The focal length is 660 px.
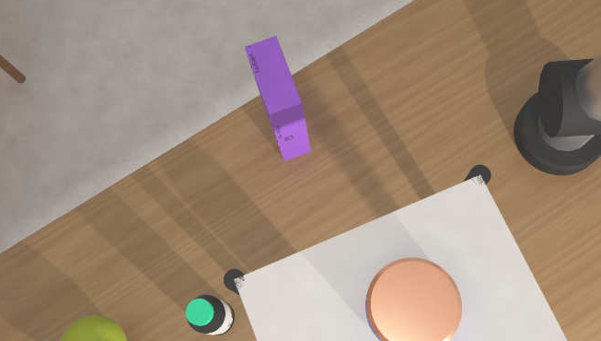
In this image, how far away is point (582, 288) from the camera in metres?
0.849

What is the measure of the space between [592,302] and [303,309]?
0.431 metres

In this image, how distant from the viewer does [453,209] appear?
64.1cm

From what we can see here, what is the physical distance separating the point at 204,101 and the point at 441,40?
111.7cm

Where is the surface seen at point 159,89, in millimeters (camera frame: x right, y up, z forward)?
(-426, 244, 1981)

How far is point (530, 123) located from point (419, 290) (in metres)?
0.390

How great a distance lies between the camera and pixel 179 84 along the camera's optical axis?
1.981 metres

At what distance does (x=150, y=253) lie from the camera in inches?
35.42

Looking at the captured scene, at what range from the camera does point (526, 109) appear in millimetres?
883

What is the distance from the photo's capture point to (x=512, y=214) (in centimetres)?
88.1

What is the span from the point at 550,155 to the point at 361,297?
1.270ft

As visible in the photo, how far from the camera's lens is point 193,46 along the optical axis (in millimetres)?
2012

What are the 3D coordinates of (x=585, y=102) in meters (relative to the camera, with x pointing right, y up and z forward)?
(0.311, 0.074, 0.717)

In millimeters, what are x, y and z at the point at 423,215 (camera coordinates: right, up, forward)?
(120, -43, 642)

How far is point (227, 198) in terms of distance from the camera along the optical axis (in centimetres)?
91.4

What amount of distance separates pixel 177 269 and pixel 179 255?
19 mm

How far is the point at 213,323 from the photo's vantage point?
77.7 cm
